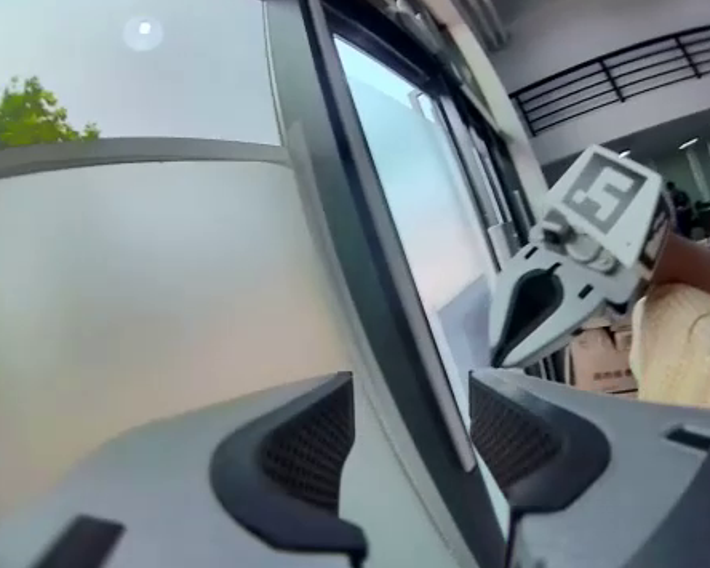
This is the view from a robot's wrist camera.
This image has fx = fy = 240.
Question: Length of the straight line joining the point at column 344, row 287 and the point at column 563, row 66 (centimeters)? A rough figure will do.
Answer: ~466 centimetres

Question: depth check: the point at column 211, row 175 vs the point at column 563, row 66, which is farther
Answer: the point at column 563, row 66

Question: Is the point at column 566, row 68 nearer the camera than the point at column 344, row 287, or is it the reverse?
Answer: the point at column 344, row 287

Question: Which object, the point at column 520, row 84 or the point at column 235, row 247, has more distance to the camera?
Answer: the point at column 520, row 84

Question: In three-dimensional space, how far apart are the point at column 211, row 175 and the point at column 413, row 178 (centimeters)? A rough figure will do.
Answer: ~51 centimetres

